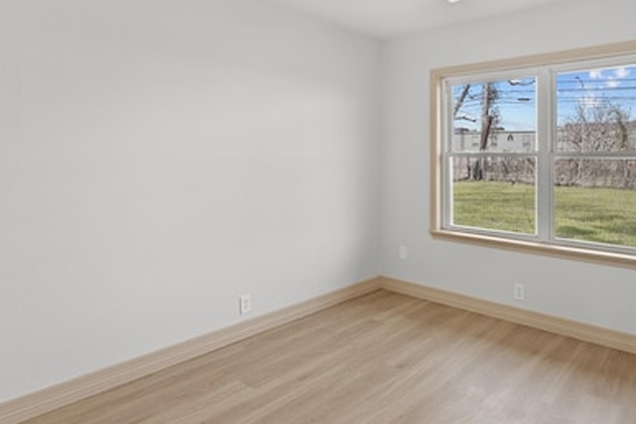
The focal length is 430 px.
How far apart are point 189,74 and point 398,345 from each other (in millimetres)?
2345

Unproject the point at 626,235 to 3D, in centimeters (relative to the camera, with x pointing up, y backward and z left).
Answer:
(-18, -289, -226)

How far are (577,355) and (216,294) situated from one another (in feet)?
8.19

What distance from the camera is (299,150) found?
11.8 feet

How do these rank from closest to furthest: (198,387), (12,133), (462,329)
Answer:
(12,133), (198,387), (462,329)

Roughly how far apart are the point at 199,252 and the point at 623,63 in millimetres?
3282

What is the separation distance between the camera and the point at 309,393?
258 cm

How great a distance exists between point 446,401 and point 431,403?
0.28 feet

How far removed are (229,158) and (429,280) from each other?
2.15 m

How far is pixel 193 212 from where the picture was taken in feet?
9.87

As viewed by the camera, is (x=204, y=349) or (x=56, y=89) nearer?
(x=56, y=89)

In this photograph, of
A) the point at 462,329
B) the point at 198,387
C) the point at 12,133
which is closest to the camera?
the point at 12,133

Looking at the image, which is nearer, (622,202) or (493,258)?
(622,202)

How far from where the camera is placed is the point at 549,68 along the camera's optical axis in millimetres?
3083

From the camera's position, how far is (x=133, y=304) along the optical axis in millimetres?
2823

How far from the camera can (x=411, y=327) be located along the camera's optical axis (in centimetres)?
339

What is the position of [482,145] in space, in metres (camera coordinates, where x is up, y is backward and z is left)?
(0.61, -3.67, -1.50)

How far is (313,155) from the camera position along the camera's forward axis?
3696 millimetres

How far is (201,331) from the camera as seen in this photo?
10.3ft

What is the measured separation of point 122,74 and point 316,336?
2.19 meters

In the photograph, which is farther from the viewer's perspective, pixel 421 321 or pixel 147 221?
pixel 421 321

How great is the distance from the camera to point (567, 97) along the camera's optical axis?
3.06 metres

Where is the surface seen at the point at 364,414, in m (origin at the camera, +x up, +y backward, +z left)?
(-1.04, -2.34, -0.26)
